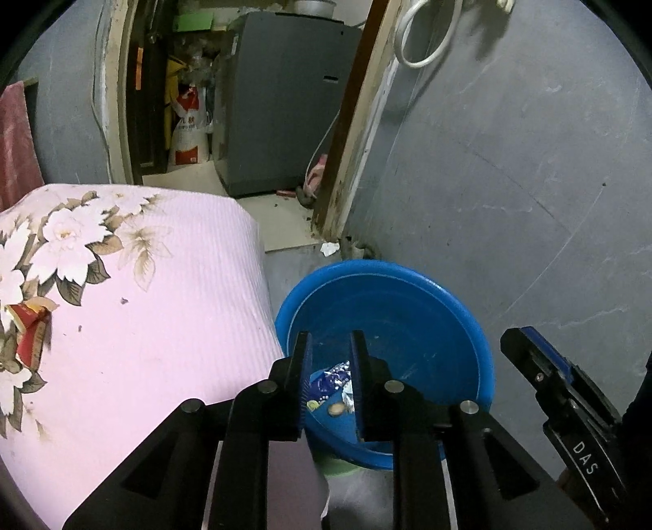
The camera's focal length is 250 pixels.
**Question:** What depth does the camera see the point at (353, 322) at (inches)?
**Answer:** 16.1 in from the camera.

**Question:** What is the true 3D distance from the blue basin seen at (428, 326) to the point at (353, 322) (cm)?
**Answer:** It comes to 12.4 cm.

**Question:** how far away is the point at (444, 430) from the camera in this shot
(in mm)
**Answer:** It's roughly 61 mm from the lens.

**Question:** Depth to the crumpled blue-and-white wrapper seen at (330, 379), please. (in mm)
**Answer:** About 459 mm.

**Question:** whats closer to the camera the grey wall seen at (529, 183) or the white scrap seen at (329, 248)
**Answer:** Looks like the grey wall.

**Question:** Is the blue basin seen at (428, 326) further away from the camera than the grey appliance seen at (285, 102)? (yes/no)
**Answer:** No.

